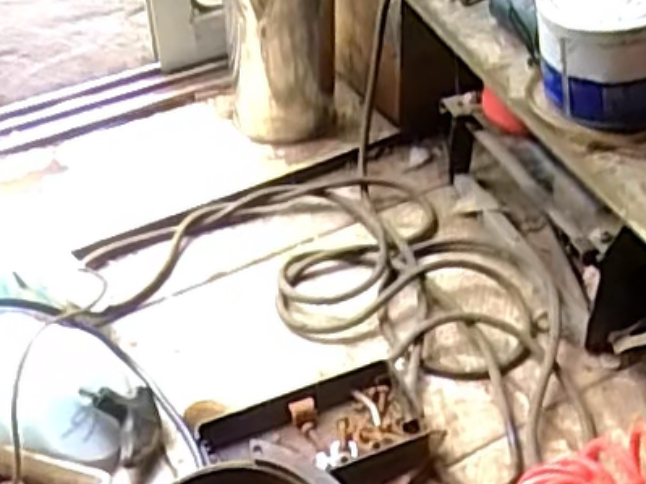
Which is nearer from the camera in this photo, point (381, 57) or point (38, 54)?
point (381, 57)

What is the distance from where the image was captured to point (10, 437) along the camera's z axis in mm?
747

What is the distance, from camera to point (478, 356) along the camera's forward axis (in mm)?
873

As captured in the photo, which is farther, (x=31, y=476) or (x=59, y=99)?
(x=59, y=99)

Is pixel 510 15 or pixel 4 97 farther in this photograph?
pixel 4 97

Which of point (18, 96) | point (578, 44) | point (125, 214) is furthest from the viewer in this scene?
point (18, 96)

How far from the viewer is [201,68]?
46.74 inches

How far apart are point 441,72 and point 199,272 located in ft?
1.143

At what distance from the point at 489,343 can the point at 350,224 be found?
0.703ft

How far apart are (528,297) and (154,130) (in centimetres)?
47.7

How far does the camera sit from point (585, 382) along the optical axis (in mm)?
848

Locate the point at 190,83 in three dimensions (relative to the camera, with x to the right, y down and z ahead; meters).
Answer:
(-0.164, -0.197, 1.165)

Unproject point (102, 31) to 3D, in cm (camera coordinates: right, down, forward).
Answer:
(-28.8, -27.5, 123.3)

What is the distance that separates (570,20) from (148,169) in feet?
1.695

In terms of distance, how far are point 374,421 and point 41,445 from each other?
10.60 inches

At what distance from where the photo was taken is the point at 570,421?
2.696 feet

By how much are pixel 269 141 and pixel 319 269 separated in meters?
0.226

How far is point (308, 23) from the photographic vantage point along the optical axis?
110.8 centimetres

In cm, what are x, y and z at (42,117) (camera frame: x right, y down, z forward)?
(-33.8, -15.1, 114.0)

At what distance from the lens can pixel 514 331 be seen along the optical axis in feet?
2.907

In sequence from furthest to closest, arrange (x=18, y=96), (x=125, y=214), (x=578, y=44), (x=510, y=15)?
(x=18, y=96), (x=125, y=214), (x=510, y=15), (x=578, y=44)

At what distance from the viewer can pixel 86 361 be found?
2.597 ft

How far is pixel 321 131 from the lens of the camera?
1.128 meters
